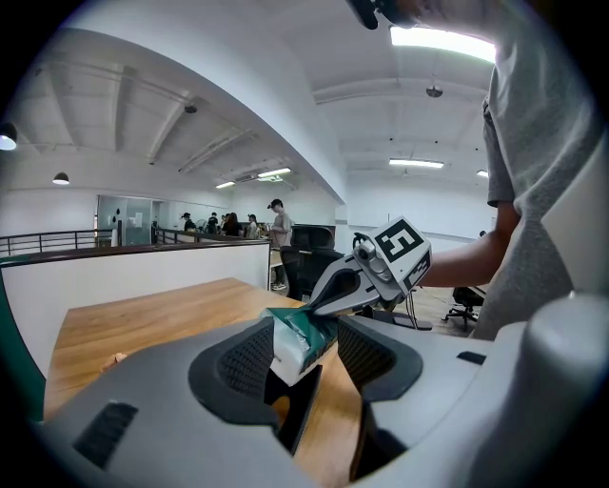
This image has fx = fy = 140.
Query: Estimate, in the real 3D scene, the distance from the spot at x=225, y=166 to the spot at x=333, y=376.
(A) 11.87 m (B) 5.92 m
Result: (B) 5.92 m
Query: The spot at x=177, y=172 is how far from the camera?
(A) 6.57 m (B) 3.94 m
Result: (B) 3.94 m
Query: How far would I have to move to get from the spot at x=345, y=178 to the spot at x=261, y=287 in a straight line?
(A) 4.02 m (B) 6.51 m
Result: (A) 4.02 m
Query: In this picture, how far from the camera is the spot at x=333, y=376?
(A) 0.93 m (B) 0.30 m (C) 1.64 m (D) 0.52 m
Result: (B) 0.30 m
Query: Looking at this photo, what's the depth of the spot at x=421, y=144?
(A) 2.43 m (B) 1.24 m
Result: (A) 2.43 m
